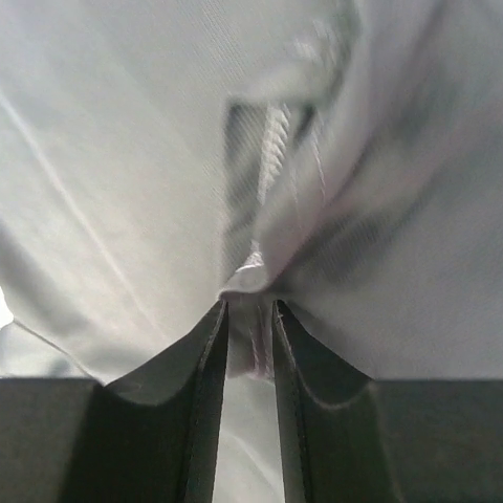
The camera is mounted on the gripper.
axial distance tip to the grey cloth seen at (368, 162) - 1.8 centimeters
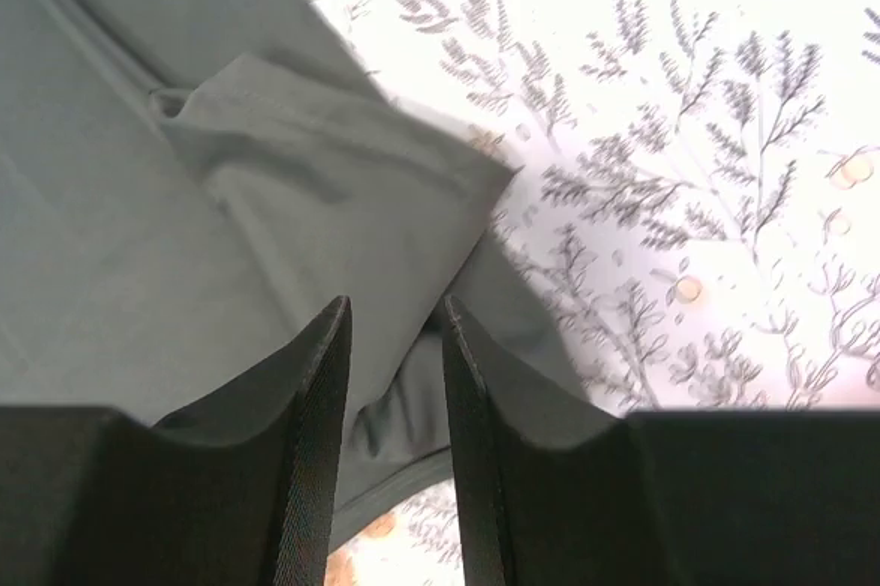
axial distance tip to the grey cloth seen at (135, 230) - 10.2 centimeters
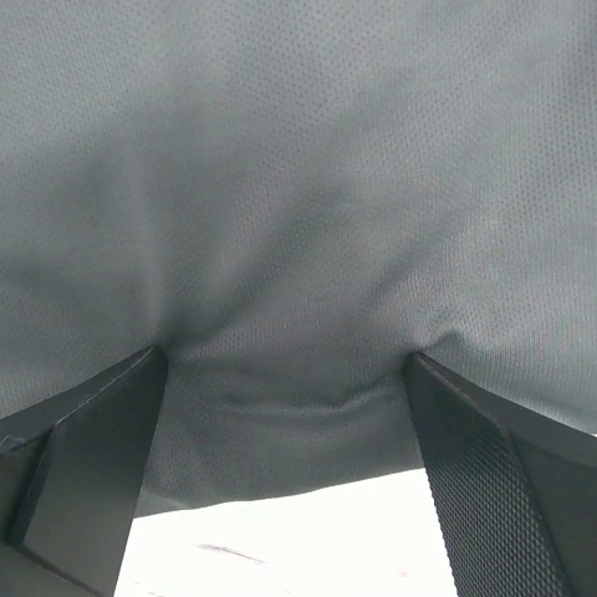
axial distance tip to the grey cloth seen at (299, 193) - 2.4 centimeters
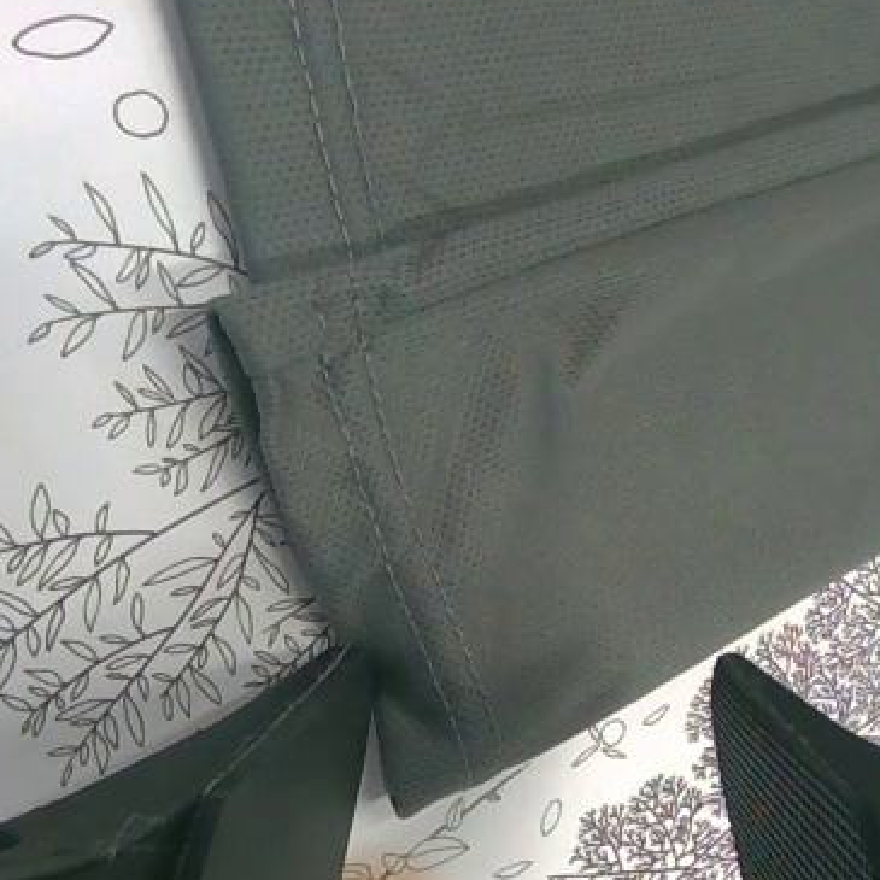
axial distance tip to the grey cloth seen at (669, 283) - 6.0 centimeters
